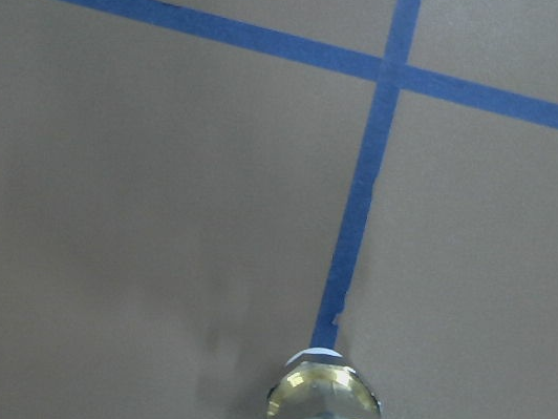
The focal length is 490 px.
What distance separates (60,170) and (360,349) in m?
0.144

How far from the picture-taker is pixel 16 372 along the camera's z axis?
0.204 m

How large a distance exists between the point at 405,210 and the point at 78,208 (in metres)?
0.134

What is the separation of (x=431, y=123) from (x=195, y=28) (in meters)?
0.104

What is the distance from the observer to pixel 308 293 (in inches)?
7.98

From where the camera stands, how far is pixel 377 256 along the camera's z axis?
0.661 feet

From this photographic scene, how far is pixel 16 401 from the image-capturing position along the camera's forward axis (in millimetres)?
205

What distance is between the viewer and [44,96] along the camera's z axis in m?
0.198

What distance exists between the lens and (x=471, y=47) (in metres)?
0.197

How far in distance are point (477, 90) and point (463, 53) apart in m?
0.017

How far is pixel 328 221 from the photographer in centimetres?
20.1

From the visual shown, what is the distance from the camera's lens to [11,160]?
0.200 m

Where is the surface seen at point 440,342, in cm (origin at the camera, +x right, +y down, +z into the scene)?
(6.7, 5.6, 20.3)

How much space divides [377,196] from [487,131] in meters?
0.053

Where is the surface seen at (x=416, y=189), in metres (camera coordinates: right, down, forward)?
(0.057, -0.008, 0.200)

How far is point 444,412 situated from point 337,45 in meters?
0.159

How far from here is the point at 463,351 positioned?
204 millimetres

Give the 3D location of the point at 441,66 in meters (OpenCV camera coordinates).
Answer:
(0.066, -0.059, 0.197)
